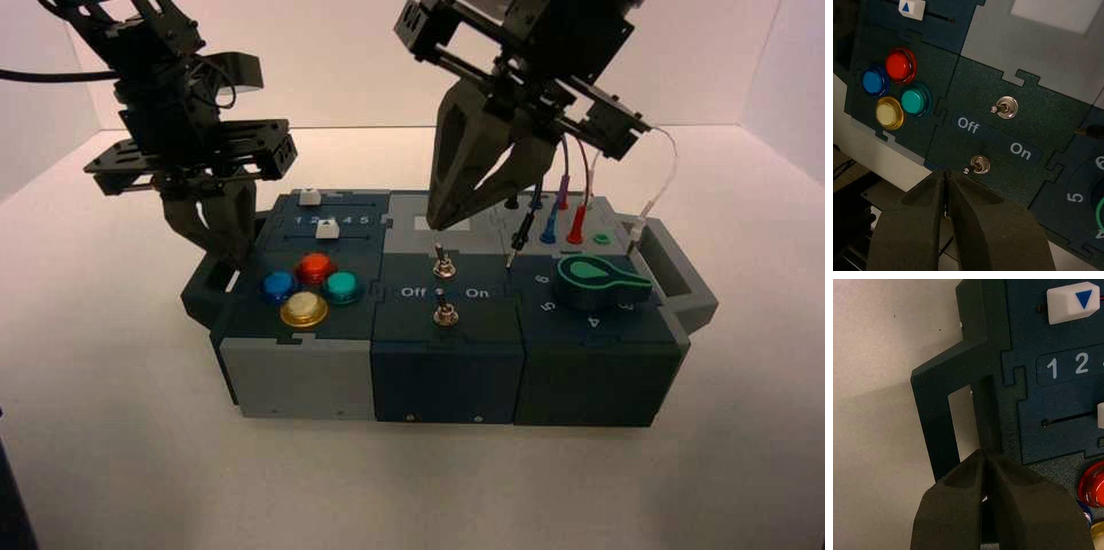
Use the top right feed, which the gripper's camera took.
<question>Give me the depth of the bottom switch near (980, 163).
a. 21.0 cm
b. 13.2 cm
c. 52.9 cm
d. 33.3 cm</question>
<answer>a</answer>
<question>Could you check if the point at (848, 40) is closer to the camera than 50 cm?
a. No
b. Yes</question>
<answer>b</answer>
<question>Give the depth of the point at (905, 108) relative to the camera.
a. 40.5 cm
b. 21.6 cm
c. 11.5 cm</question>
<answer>b</answer>
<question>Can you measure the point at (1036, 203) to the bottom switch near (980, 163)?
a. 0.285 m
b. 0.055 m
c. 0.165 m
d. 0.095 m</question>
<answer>b</answer>
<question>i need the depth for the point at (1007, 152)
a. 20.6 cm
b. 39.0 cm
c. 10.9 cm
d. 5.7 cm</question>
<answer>a</answer>
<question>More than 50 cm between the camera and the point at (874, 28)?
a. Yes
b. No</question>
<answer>b</answer>
